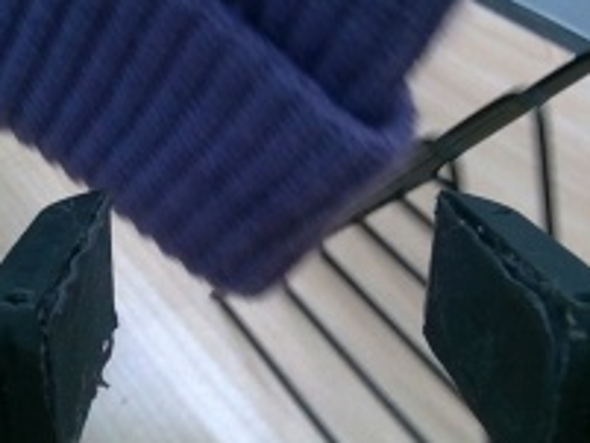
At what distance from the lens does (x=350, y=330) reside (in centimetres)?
32.2

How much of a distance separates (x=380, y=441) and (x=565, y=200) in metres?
0.192

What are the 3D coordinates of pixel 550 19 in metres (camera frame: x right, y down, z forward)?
(0.561, -0.452, 1.472)

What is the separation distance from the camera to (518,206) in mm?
387

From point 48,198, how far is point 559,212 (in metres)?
0.296

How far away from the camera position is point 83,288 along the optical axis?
0.080 m

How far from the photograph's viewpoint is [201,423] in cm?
28.4

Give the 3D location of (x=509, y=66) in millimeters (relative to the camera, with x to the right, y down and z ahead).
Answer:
(153, -113, 479)

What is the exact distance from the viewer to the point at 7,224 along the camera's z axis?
0.347m

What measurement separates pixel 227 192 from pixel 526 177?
32.4 centimetres

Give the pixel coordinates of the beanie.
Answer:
(186,66)

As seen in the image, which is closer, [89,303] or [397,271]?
[89,303]

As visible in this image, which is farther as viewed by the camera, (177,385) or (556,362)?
(177,385)

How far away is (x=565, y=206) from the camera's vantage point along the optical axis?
1.279 feet

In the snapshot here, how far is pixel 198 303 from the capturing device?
1.064 ft

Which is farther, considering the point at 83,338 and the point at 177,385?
the point at 177,385

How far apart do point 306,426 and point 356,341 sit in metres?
0.050

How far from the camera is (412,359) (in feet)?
1.032
